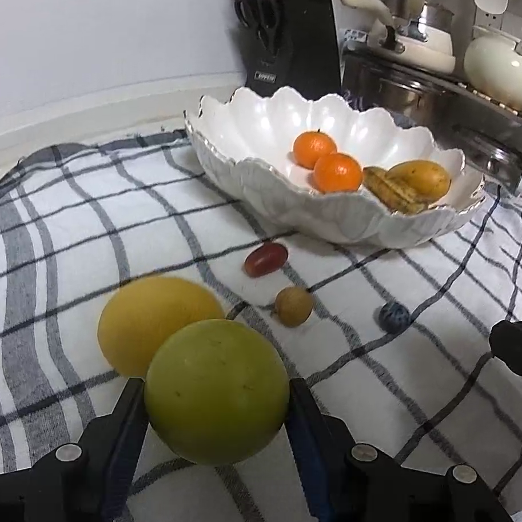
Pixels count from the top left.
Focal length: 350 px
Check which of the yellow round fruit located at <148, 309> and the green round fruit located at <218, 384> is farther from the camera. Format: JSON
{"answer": "yellow round fruit"}
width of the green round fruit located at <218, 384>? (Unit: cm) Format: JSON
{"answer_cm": 4.4}
